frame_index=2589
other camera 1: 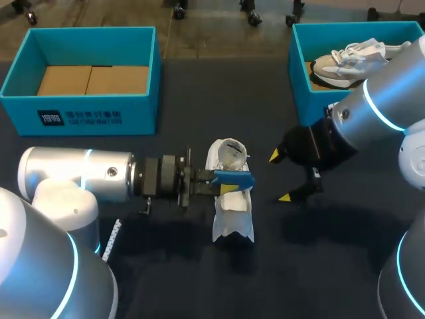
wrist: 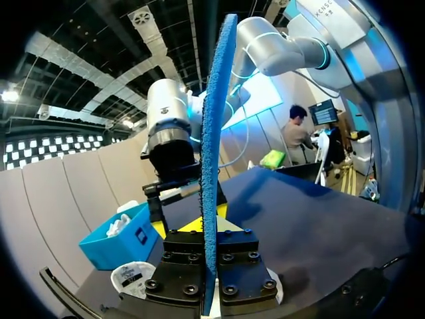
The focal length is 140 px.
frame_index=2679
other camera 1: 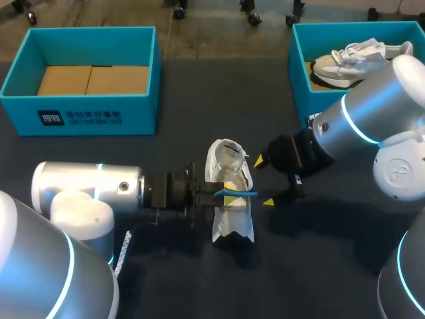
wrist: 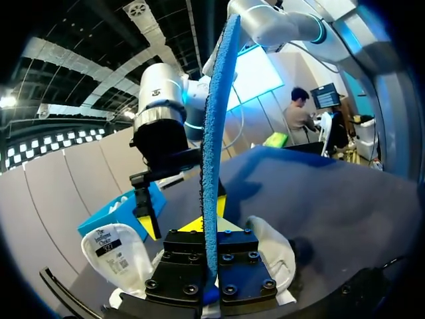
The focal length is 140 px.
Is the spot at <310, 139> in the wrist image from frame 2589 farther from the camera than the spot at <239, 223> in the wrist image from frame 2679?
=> Yep.
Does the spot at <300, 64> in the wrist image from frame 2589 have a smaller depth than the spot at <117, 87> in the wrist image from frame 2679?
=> Yep.
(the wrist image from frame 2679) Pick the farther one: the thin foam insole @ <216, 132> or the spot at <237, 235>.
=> The spot at <237, 235>.
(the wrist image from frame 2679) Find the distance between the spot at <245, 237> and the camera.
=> 7.7 cm.
